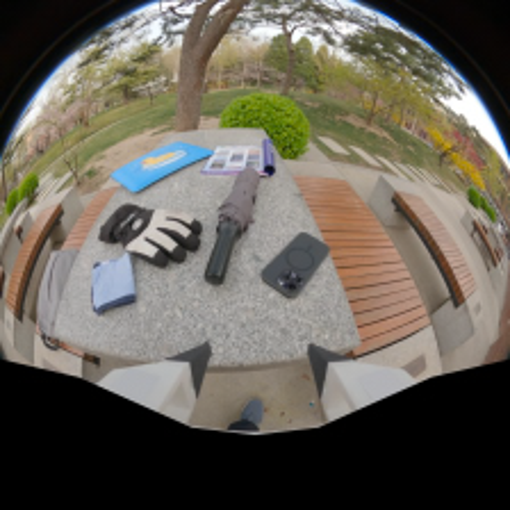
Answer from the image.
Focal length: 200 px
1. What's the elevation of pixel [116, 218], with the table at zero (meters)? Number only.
0.042
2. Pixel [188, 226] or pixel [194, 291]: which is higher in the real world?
pixel [188, 226]
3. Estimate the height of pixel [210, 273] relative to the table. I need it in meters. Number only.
0.033
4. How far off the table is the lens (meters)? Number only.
0.276
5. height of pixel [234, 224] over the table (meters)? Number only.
0.043
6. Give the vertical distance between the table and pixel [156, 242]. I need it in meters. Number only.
0.033
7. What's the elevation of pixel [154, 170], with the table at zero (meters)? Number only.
0.024
